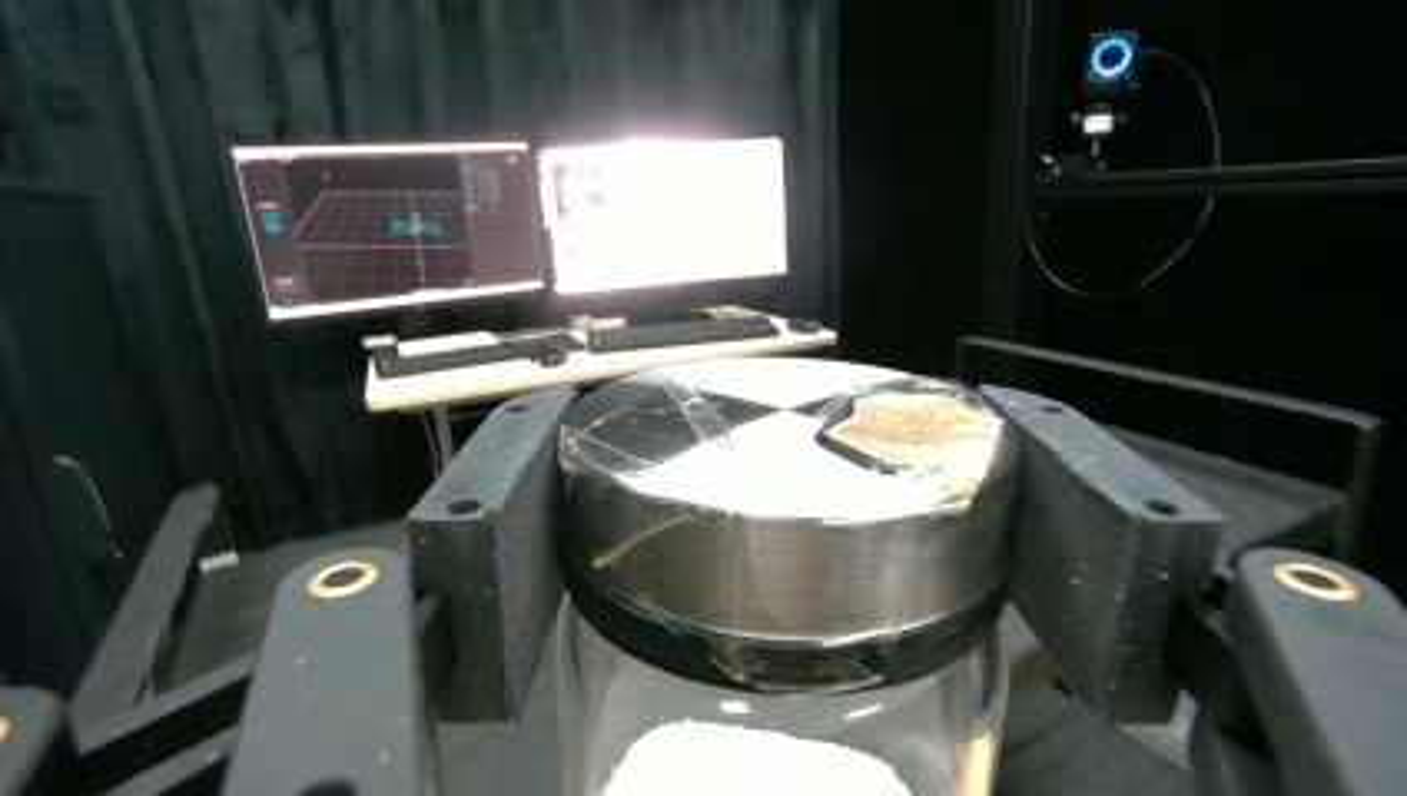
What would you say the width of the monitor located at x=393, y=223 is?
about 396 millimeters

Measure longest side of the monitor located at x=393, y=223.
about 675 millimeters

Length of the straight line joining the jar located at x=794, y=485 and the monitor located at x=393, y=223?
about 1936 millimeters

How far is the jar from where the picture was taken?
about 75 millimeters

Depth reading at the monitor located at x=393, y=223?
about 1792 millimeters

